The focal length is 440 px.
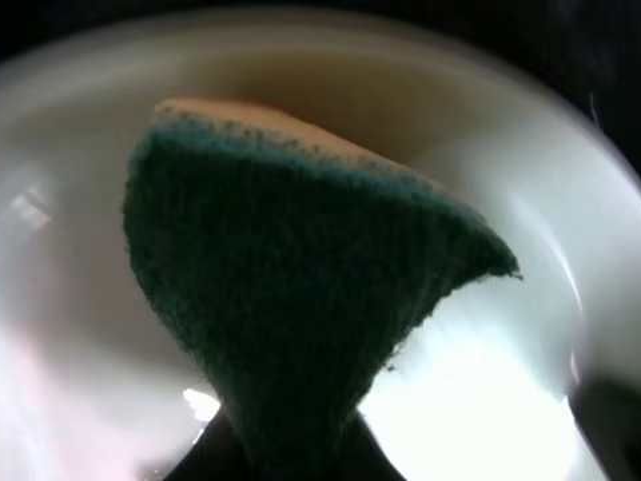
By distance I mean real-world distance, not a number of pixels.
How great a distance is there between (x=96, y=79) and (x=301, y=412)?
6.6 centimetres

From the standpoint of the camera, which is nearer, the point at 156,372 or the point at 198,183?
the point at 198,183

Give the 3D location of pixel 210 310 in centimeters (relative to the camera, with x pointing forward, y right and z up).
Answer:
(6.8, -1.8, -1.1)

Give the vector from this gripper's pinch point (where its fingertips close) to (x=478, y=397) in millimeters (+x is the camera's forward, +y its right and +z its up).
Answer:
(19, 49, -6)

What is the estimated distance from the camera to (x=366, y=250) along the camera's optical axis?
68 millimetres

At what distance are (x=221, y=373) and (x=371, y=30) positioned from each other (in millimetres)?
66

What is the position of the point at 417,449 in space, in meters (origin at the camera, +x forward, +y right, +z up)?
(0.116, 0.025, -0.055)

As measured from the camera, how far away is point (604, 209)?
10.3 cm

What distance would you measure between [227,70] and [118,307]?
0.055 metres

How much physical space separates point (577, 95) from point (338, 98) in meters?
0.053

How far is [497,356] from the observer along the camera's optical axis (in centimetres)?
11.1

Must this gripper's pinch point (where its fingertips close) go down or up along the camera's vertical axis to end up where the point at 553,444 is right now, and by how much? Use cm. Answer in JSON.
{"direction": "down", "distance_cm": 2.0}

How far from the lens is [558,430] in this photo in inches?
4.57

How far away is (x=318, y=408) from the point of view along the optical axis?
0.224 feet

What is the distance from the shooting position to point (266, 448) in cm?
6.7

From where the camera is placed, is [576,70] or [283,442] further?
[576,70]

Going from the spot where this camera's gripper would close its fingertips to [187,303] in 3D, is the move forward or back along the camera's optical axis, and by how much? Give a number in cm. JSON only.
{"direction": "back", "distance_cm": 2.6}

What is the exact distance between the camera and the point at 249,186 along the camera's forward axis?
6.5 centimetres

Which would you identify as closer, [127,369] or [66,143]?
[66,143]

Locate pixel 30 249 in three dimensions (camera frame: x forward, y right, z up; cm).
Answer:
(8.4, -5.9, -0.2)

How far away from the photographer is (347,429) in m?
0.068

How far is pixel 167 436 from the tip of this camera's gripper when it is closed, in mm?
34

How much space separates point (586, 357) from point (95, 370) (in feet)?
0.398

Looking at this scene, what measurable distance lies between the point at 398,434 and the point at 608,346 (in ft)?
0.189

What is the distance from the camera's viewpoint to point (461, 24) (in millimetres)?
85
